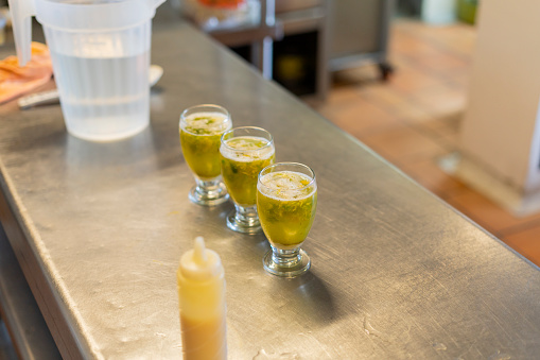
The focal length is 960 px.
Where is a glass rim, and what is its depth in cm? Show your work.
Location: (282, 164)
Edge pixels: (259, 173), (314, 175)
Apparent span = sqrt((314 - 259)^2 + (175 - 173)^2) = 55 px
True span: about 7.2 cm
Distance from the camera = focal length * true span / apparent span = 960 * 7.2 / 55 = 125.7 cm
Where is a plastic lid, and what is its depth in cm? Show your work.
Location: (201, 262)
Edge pixels: (180, 258), (222, 267)
Apparent span = sqrt((222 - 180)^2 + (267 - 258)^2) = 43 px
True span: about 4.6 cm
Distance from the camera = focal length * true span / apparent span = 960 * 4.6 / 43 = 102.7 cm
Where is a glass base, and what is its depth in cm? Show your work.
Location: (286, 262)
Edge pixels: (262, 261), (310, 262)
Apparent span = sqrt((310 - 262)^2 + (262 - 261)^2) = 48 px
True span: about 6.5 cm
Distance from the camera = focal length * true span / apparent span = 960 * 6.5 / 48 = 130.0 cm
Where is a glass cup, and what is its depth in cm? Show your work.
Location: (286, 216)
Edge pixels: (285, 276), (286, 163)
Apparent span = sqrt((286 - 285)^2 + (276 - 163)^2) = 113 px
True span: about 14.9 cm
Distance from the camera = focal length * true span / apparent span = 960 * 14.9 / 113 = 126.6 cm
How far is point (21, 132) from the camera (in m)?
1.69
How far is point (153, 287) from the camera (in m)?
1.27
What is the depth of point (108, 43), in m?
1.56
